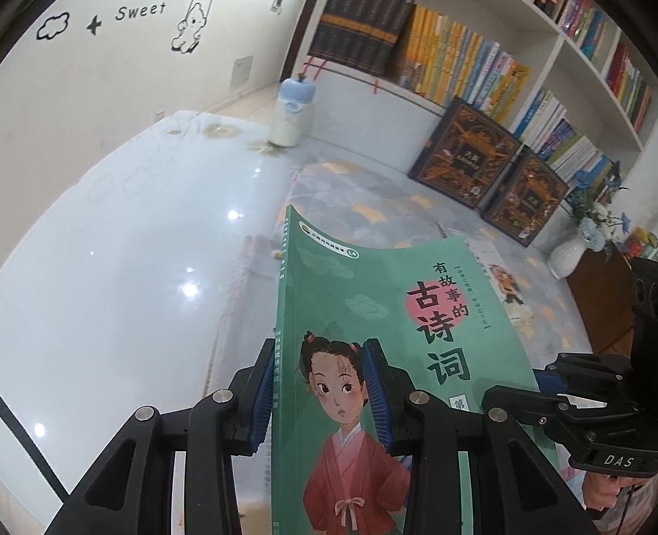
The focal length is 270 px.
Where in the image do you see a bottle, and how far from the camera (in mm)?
(292,113), 420 mm

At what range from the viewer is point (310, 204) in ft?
1.220

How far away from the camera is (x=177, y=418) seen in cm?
6.5

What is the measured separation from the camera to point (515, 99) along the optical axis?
1.422 ft

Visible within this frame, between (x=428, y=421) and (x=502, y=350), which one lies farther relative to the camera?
(x=502, y=350)

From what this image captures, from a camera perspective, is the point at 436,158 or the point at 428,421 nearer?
the point at 428,421

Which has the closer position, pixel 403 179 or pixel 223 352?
pixel 223 352

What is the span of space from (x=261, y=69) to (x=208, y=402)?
3.774 metres

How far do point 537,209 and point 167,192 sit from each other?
0.822m

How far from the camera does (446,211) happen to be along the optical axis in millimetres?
543

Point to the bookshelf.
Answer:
(542, 65)

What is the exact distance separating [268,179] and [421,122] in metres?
0.367

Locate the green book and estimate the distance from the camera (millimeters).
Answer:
(394, 335), 163 millimeters

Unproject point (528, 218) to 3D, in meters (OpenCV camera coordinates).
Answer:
(0.542, -0.139, 0.570)

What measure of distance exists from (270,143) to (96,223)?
360 mm

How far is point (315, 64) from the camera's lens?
17.07 inches

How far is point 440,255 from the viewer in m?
0.212

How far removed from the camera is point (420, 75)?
0.460 meters

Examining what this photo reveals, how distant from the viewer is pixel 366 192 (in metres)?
0.464

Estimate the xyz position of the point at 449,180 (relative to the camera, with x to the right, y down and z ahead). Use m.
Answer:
(0.288, -0.211, 0.572)

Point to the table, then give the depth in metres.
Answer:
(128, 270), 0.223 metres
